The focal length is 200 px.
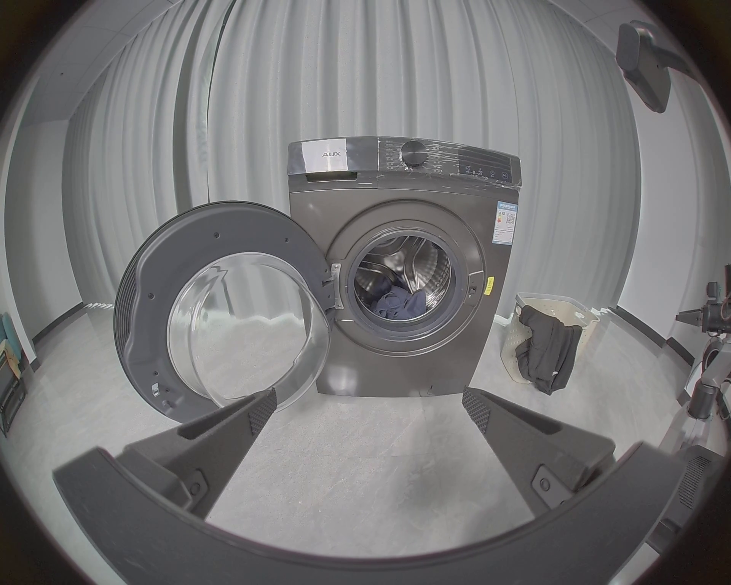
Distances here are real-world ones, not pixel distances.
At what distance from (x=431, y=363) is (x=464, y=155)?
619 millimetres

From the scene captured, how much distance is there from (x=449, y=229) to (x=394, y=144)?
9.69 inches

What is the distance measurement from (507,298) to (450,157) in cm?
114.5

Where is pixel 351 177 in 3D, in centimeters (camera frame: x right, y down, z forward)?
(-3.1, -26.6, 42.1)

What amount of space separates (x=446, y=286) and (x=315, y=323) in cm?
40.9

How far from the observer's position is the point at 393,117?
0.764 m

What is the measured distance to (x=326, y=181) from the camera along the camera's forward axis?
1.393ft

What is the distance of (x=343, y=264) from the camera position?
517 mm

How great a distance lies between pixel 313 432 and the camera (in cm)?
58.2

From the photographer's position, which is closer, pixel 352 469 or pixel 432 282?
pixel 352 469

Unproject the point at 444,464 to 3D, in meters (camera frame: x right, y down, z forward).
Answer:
(0.246, 0.536, 0.467)

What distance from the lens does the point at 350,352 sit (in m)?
0.622

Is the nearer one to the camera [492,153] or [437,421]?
[492,153]

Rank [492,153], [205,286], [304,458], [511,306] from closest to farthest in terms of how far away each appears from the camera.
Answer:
[205,286]
[492,153]
[304,458]
[511,306]

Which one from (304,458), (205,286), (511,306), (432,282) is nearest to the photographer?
(205,286)

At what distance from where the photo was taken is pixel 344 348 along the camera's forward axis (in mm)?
617

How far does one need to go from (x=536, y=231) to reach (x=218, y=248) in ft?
5.173

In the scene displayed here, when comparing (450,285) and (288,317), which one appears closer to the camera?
(288,317)

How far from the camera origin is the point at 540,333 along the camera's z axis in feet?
1.848

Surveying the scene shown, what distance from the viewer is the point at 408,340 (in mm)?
596

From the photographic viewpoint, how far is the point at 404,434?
57.7cm

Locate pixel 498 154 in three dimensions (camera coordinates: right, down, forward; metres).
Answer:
(0.336, -0.344, 0.375)

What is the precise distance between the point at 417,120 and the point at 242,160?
3.108ft
